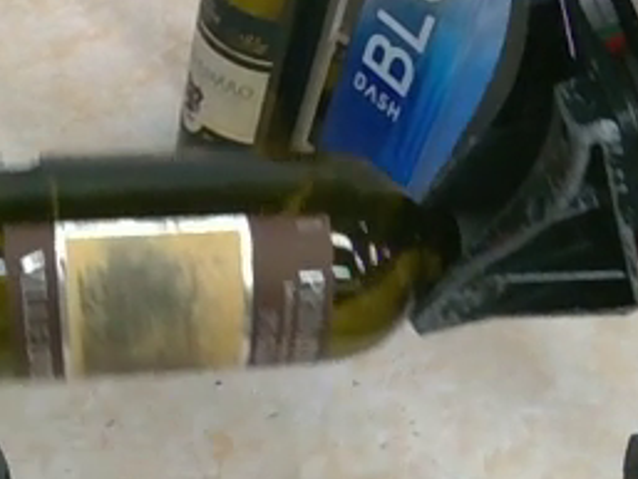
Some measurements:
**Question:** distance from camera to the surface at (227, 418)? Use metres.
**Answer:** The surface at (227, 418) sits about 0.553m away.

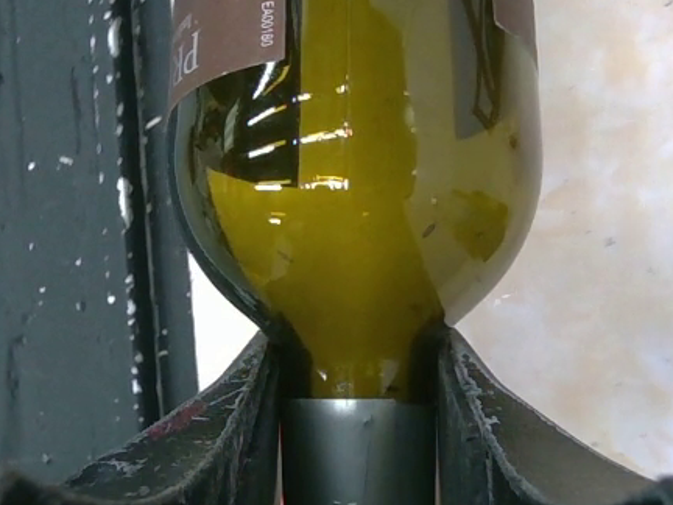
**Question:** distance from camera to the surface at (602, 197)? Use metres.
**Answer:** The surface at (602, 197) sits about 0.239m away.

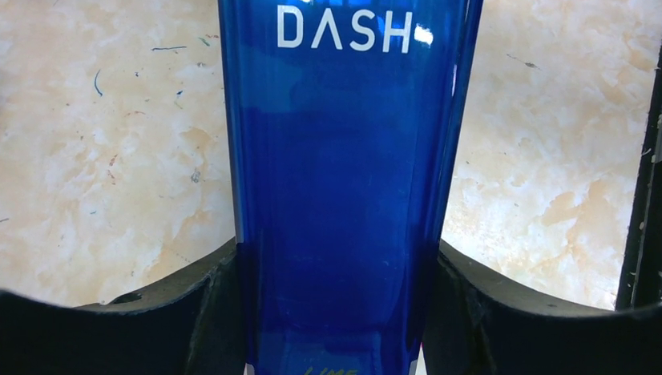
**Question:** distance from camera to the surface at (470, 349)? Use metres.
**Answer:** The surface at (470, 349) sits about 0.080m away.

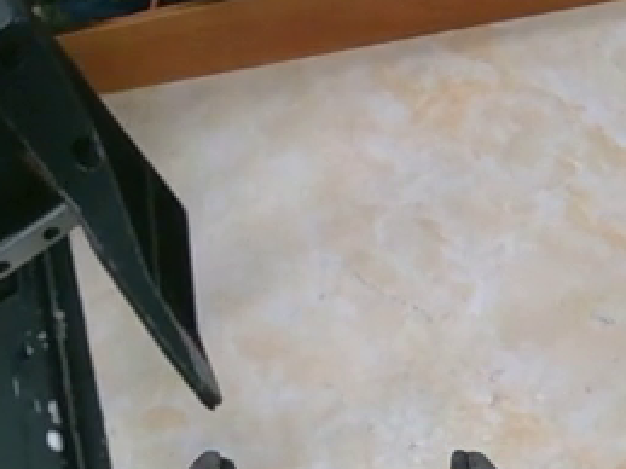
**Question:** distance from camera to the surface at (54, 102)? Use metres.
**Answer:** The surface at (54, 102) sits about 0.292m away.

